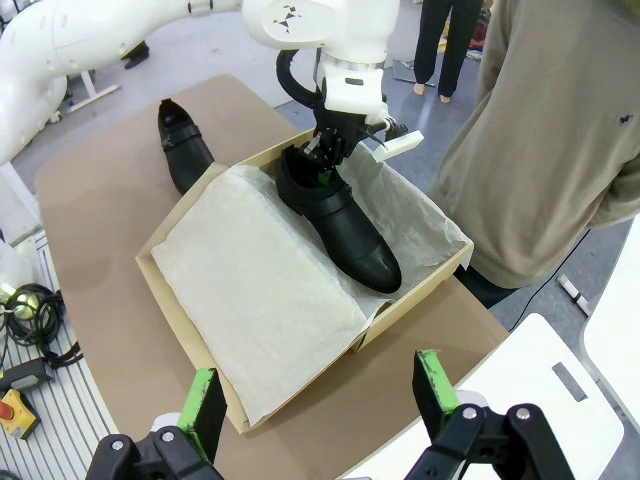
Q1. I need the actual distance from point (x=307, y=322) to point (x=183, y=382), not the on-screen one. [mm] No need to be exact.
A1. roughly 218 mm

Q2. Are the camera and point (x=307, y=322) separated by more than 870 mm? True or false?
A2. false

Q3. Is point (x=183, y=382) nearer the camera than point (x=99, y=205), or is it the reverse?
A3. point (x=183, y=382)

